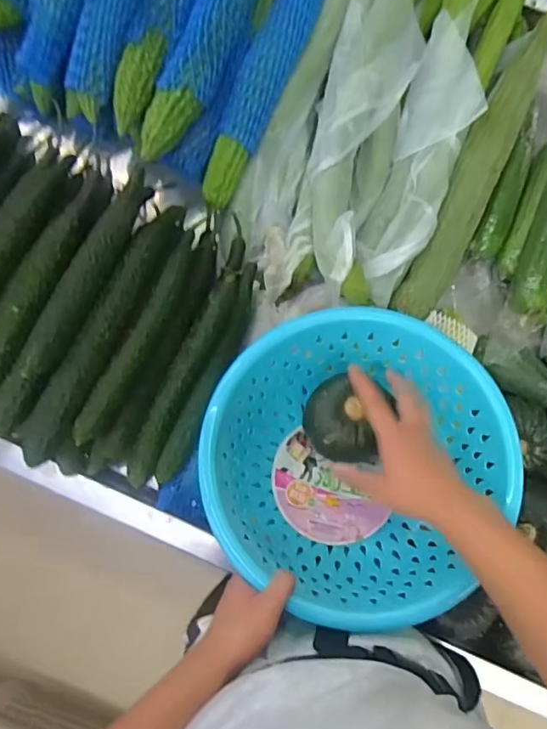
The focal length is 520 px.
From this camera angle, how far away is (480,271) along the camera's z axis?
0.72 m

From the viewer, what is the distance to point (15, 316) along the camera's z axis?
0.60m

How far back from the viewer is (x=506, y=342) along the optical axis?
0.64m

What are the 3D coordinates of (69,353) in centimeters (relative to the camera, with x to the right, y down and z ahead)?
(-22.7, -1.1, 58.8)

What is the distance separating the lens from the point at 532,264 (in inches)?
25.31

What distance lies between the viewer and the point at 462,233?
2.182 feet

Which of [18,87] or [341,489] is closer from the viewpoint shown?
[341,489]

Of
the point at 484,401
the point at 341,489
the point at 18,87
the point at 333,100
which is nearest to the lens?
the point at 484,401

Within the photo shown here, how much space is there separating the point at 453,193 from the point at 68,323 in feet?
1.60

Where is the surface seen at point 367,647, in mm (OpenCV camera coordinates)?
(85, 256, 444)

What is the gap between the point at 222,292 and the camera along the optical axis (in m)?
0.66

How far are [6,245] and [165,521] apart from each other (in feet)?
1.24

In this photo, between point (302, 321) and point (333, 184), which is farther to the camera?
point (333, 184)

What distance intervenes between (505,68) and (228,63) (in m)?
0.34

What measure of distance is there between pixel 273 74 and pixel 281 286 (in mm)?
254

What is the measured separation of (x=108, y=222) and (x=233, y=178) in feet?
0.57

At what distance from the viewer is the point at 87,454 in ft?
2.15

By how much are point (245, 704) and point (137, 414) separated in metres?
0.36

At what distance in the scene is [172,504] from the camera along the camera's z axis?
660mm

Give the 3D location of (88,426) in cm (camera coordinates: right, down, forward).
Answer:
(-21.0, 7.1, 59.3)

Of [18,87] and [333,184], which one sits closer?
[333,184]

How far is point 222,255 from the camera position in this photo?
0.72 m

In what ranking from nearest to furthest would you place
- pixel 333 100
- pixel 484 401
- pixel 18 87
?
pixel 484 401
pixel 333 100
pixel 18 87
